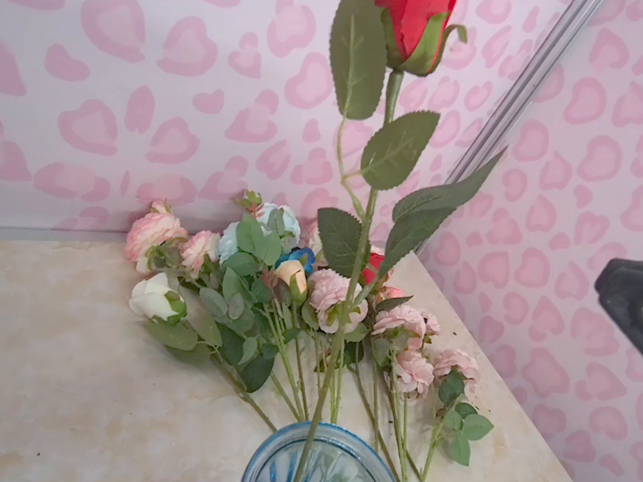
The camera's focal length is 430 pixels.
- Taking 150cm as the threshold, is the spot at x=455, y=339 beyond it from the camera? Write 1 for yes and 0 for no.
- 0
- The spot at x=491, y=136 from the spot at x=376, y=60, distance (centimeters)?
- 70.9cm
- Please tell me the depth of the spot at x=554, y=238 as seen from the camera. Answer in centimeters.
- 75.0cm
- Camera-to-spot at x=491, y=136 range (centimeters)?
- 82.5cm
- does the spot at x=390, y=350 sit further than 100cm away from the lens
Write 1 for yes and 0 for no.
- 0
- Now determine: the spot at x=0, y=444 or the spot at x=376, y=60, which is farther from the camera?
- the spot at x=0, y=444
- Tell me the distance from the viewpoint to the spot at x=398, y=157. Answer in centimeters.
- 21.0cm
- I want to know how far the spot at x=554, y=238 is from the spot at x=398, y=157. Answer in centimeters.
- 66.7cm
